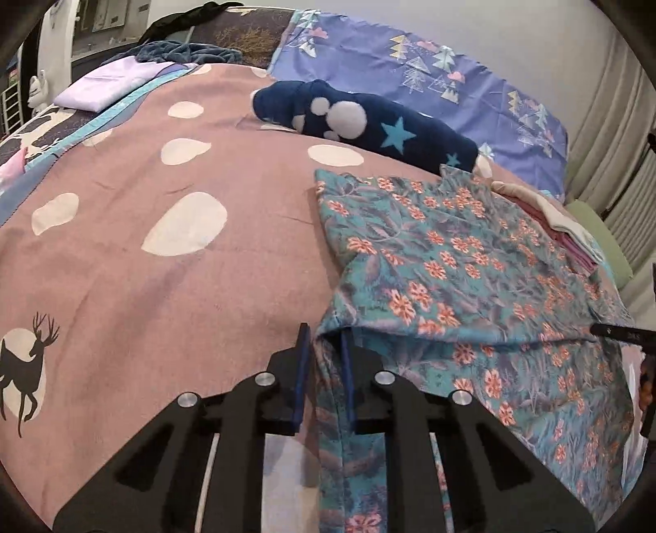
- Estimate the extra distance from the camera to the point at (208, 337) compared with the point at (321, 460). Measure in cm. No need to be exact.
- The point at (208, 337) is 3 centimetres farther back.
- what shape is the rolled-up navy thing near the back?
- a long, rounded cylinder
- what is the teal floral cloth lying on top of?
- it's lying on the pink bedding with the pale spots.
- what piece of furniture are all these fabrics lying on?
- bed
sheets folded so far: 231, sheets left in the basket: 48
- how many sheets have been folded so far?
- 231 sheets have been folded so far.
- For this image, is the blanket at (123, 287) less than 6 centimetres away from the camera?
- Nope.
